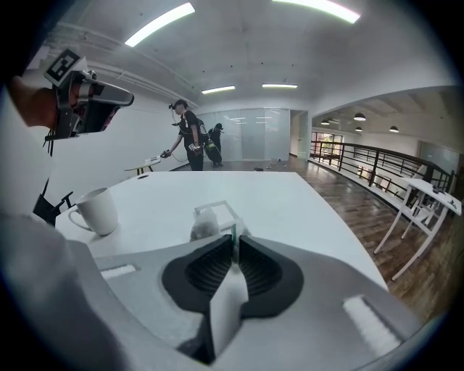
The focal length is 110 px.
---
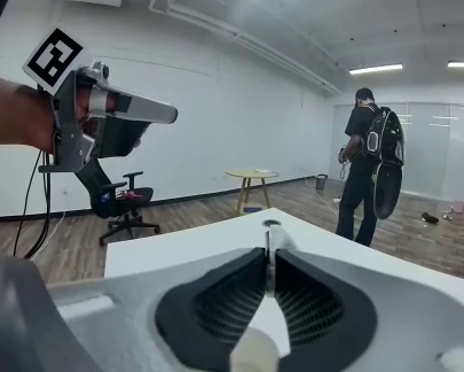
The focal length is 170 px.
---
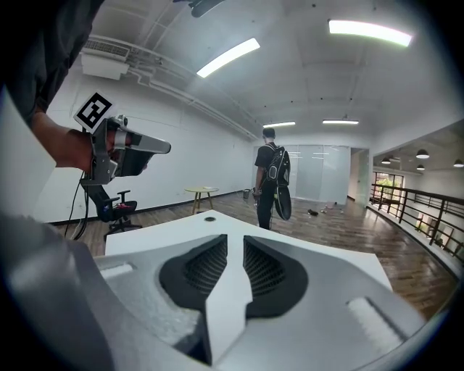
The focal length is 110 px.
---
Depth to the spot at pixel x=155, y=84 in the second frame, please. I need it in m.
As far as I can tell, the spot at pixel x=155, y=84 in the second frame is 2.09 metres from the camera.

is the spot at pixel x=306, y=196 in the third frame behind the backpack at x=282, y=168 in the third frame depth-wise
yes

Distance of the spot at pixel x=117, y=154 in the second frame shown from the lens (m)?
Seen from the camera, the spot at pixel x=117, y=154 in the second frame shown lies at a depth of 0.24 metres.

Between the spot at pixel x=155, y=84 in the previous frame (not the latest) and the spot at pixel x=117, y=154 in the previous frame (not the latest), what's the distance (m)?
The 3D distance between the spot at pixel x=155, y=84 in the previous frame (not the latest) and the spot at pixel x=117, y=154 in the previous frame (not the latest) comes to 2.42 metres.

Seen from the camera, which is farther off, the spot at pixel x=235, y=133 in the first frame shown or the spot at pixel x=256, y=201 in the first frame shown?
Looking at the spot at pixel x=235, y=133 in the first frame shown and the spot at pixel x=256, y=201 in the first frame shown, the one further back is the spot at pixel x=235, y=133 in the first frame shown.

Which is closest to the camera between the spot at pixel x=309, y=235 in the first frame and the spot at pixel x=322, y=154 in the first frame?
Of the spot at pixel x=309, y=235 in the first frame and the spot at pixel x=322, y=154 in the first frame, nearest the camera position is the spot at pixel x=309, y=235 in the first frame.

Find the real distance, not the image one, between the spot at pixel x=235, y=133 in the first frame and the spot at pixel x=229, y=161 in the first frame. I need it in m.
The direct distance between the spot at pixel x=235, y=133 in the first frame and the spot at pixel x=229, y=161 in the first frame works out to 1.18 metres.

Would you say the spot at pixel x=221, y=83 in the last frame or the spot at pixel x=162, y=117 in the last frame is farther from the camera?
When the spot at pixel x=221, y=83 in the last frame and the spot at pixel x=162, y=117 in the last frame are compared by camera distance, the farther is the spot at pixel x=221, y=83 in the last frame.

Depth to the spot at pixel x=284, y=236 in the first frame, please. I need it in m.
The distance between the lens and the spot at pixel x=284, y=236 in the first frame is 0.16 metres.

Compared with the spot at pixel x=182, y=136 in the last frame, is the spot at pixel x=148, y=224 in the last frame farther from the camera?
no

